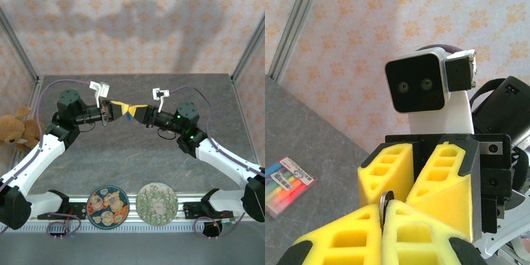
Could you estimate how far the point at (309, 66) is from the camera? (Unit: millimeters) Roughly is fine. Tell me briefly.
Somewhere near 766 mm.
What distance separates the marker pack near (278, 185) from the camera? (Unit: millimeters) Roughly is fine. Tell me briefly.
Estimated at 432 mm.
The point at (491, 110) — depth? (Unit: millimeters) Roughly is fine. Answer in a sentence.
It's about 221 mm away.
